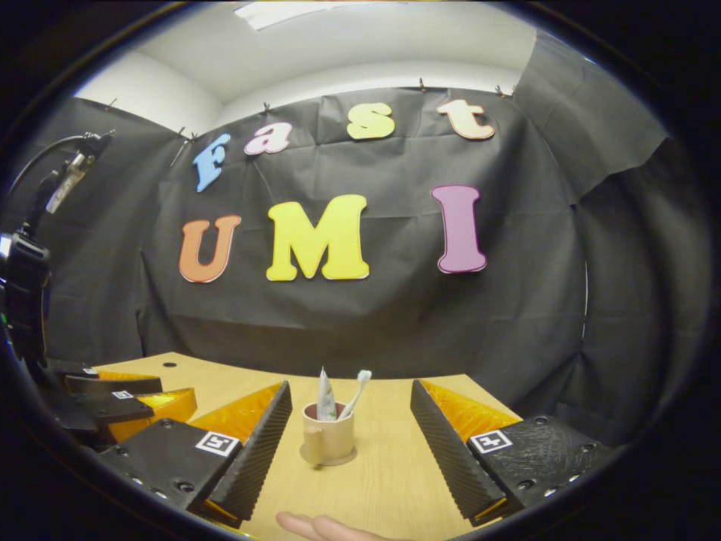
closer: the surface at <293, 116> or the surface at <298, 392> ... The surface at <298, 392>.
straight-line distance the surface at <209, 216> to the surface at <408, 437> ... 44.4 inches.
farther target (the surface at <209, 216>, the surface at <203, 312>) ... The surface at <209, 216>.
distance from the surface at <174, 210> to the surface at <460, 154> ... 53.8 inches.
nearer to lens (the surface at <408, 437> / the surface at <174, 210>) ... The surface at <408, 437>.
